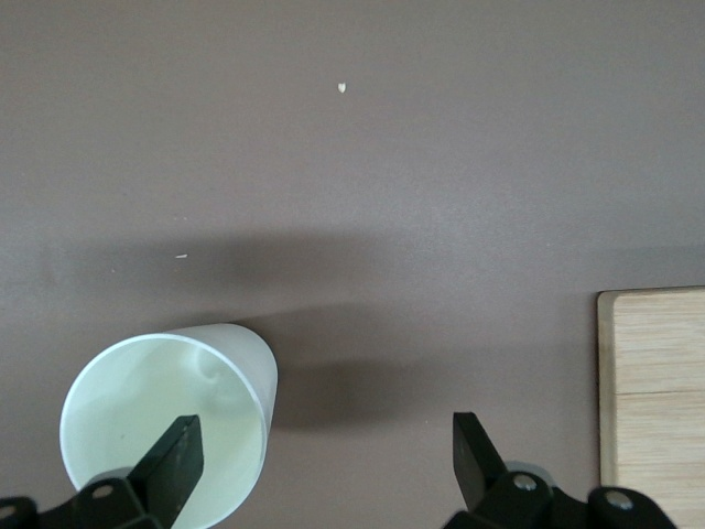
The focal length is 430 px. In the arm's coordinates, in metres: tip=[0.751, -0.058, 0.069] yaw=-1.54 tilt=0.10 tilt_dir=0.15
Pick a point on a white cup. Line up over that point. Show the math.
White cup: at (209, 371)
Where the gripper would land: (335, 371)
Gap right in the picture ≈ -0.070 m
Gap up in the picture ≈ 0.001 m
Picture right, in the arm's axes = (cos(yaw), sin(yaw)) = (cos(-1.54), sin(-1.54)) = (0.031, -1.000)
Picture up, in the arm's axes = (-sin(yaw), cos(yaw)) = (1.000, 0.031)
Move = gap right × picture right + gap up × picture up = -0.070 × (0.031, -1.000) + 0.001 × (1.000, 0.031) = (-0.001, 0.070) m
Target = tip + move = (0.751, -0.058) + (-0.001, 0.070) = (0.750, 0.012) m
Length of the move = √((-0.001)² + 0.070²) = 0.070 m
Already lined up (within 0.02 m)? 0.070 ≥ 0.02, so no
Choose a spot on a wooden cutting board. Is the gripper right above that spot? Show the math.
Wooden cutting board: at (652, 330)
Where the gripper would land: (335, 371)
Gap right in the picture ≈ 0.166 m
Gap up in the picture ≈ 0.024 m
Picture right, in the arm's axes = (cos(yaw), sin(yaw)) = (cos(-1.54), sin(-1.54)) = (0.031, -1.000)
Picture up, in the arm's axes = (-sin(yaw), cos(yaw)) = (1.000, 0.031)
Move = gap right × picture right + gap up × picture up = 0.166 × (0.031, -1.000) + 0.024 × (1.000, 0.031) = (0.029, -0.165) m
Target = tip + move = (0.751, -0.058) + (0.029, -0.165) = (0.780, -0.223) m
Length of the move = √(0.029² + (-0.165)²) = 0.168 m
Lined up (within 0.02 m)? 0.168 ≥ 0.02, so no
